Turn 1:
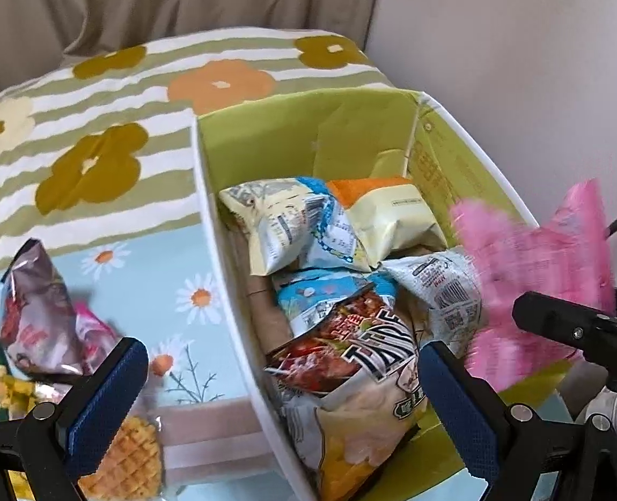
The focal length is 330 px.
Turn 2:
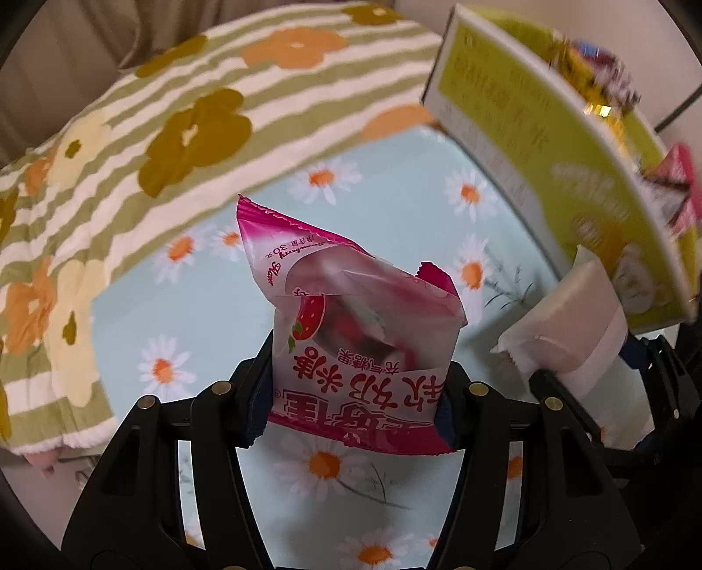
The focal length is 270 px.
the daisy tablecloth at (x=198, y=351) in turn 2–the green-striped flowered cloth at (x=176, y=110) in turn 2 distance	62.9 cm
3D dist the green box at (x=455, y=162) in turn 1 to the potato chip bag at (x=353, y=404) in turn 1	26.0 cm
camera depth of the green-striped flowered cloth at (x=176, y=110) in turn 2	46.9 cm
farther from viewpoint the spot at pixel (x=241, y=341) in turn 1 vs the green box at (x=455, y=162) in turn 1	the green box at (x=455, y=162) in turn 1
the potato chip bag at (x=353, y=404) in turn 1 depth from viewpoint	15.6 cm
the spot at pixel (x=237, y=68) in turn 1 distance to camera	84.4 cm
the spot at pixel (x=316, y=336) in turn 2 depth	8.7 cm
